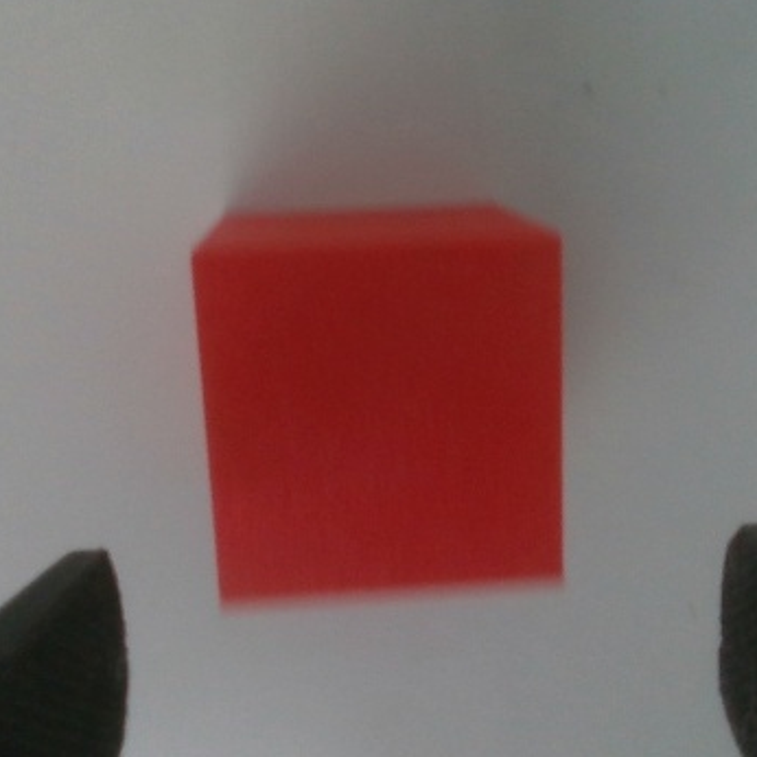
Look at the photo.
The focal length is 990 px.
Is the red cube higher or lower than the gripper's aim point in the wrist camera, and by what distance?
up by 16 mm
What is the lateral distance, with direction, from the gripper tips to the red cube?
left by 7 mm
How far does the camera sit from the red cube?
around 134 mm
